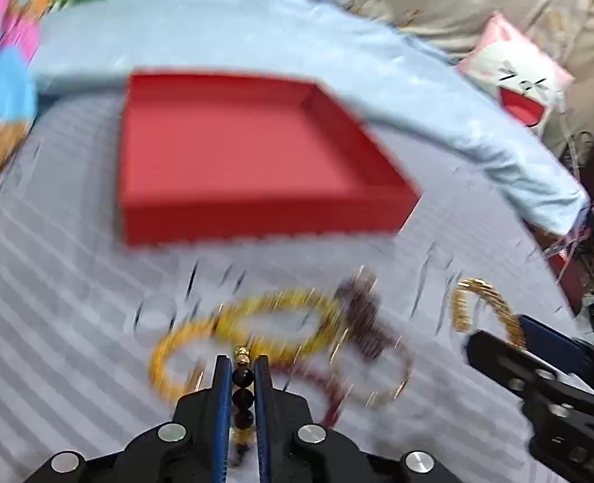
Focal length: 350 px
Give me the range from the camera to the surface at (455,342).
Somewhere near 25.7 cm.
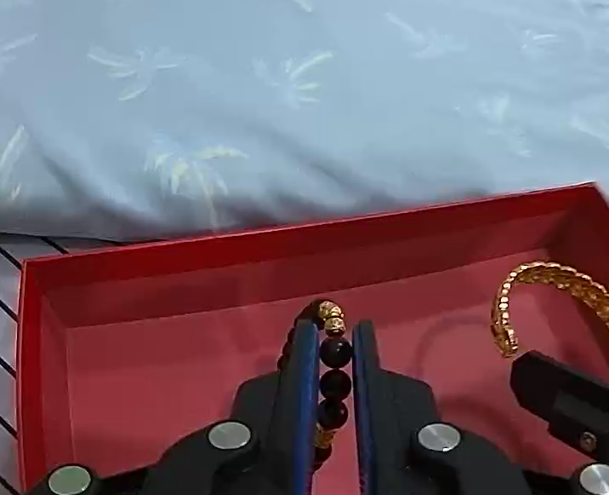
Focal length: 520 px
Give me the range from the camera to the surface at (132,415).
Somewhere near 18.0 cm.
